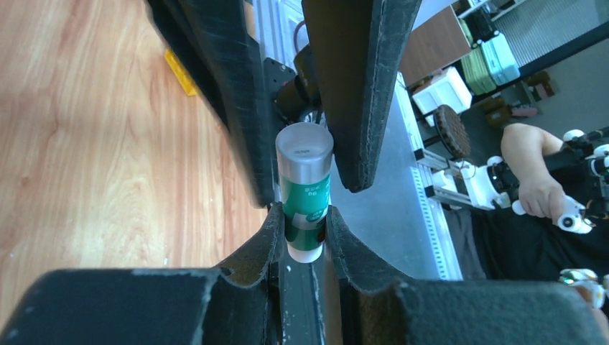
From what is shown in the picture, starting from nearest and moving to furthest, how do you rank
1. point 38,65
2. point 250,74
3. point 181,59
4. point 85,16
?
1. point 250,74
2. point 181,59
3. point 38,65
4. point 85,16

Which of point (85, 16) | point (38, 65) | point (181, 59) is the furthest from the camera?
point (85, 16)

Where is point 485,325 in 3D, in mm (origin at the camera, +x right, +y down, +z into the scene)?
(18, 15, 31)

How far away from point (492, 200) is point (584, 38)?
3587 millimetres

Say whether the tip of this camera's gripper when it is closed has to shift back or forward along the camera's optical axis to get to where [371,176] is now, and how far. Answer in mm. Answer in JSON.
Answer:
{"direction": "back", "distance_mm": 47}

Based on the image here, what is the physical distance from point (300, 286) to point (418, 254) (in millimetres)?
355

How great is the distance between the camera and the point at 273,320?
7.6 centimetres

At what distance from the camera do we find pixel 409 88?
3.480m

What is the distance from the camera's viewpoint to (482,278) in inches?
36.44

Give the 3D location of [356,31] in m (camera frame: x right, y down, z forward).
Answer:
(0.013, -0.039, 0.085)

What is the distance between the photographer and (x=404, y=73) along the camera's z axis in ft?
11.483

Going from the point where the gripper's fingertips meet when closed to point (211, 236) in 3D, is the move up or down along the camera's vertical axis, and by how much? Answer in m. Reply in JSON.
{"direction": "down", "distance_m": 0.055}

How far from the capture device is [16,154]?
272 millimetres

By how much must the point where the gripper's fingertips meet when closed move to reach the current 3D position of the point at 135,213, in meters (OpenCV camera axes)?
(-0.181, 0.022, 0.172)

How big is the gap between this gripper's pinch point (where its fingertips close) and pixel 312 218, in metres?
0.027

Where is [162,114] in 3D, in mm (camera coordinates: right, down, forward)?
(-183, -75, 383)

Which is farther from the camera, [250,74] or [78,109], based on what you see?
[78,109]

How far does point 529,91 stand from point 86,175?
6.386 meters

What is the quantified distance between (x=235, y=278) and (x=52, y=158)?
31.8 centimetres

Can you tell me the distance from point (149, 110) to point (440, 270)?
0.685m

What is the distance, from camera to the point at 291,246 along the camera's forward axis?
14.2 cm

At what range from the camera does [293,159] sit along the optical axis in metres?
0.098

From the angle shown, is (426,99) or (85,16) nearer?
(85,16)

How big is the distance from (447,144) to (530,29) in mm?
3045

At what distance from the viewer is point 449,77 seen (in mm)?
3085

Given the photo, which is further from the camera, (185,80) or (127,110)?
(185,80)

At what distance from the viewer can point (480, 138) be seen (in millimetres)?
4889
